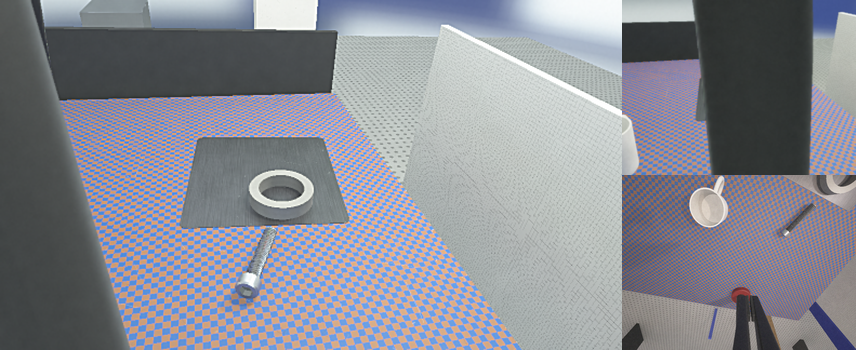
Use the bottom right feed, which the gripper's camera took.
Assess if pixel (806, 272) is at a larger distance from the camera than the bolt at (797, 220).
Yes
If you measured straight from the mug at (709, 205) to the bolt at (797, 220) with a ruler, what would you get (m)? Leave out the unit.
0.275
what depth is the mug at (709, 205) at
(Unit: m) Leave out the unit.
0.311
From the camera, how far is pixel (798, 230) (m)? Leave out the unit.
0.351
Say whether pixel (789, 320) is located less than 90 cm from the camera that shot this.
No
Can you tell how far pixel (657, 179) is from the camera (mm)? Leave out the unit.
285
